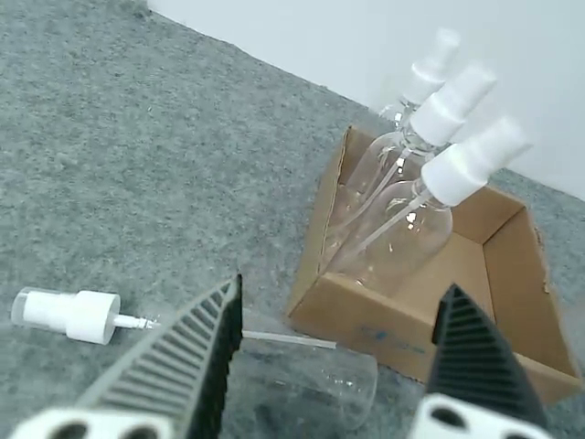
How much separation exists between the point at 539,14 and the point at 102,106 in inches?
16.75

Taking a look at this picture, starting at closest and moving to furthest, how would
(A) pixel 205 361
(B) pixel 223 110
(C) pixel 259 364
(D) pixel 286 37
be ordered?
(A) pixel 205 361 → (C) pixel 259 364 → (B) pixel 223 110 → (D) pixel 286 37

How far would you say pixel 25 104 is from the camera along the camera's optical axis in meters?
0.283

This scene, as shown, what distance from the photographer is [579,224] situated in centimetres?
45.4

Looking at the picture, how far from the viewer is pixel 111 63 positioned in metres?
0.345

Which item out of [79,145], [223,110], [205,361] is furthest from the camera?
[223,110]

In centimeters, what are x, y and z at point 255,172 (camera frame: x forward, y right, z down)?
(31.9, -2.7, -3.9)

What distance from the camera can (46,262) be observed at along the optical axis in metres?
0.222

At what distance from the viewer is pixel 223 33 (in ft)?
1.521

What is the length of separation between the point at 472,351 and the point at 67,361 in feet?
0.581

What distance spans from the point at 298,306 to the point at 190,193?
0.111m

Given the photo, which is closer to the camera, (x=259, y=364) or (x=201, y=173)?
(x=259, y=364)

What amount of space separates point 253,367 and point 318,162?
19.2 centimetres

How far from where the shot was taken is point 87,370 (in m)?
0.189

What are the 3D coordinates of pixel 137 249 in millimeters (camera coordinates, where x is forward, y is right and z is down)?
(242, -89, 16)

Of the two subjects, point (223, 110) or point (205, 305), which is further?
point (223, 110)

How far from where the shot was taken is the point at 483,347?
87 mm

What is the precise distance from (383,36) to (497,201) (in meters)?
0.220

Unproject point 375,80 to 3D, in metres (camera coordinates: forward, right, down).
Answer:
(0.474, 0.097, -0.162)

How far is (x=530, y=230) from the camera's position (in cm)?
32.5

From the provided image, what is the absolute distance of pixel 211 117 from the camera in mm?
345

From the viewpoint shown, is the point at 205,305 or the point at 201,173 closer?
the point at 205,305

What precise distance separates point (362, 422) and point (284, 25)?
1.310 ft
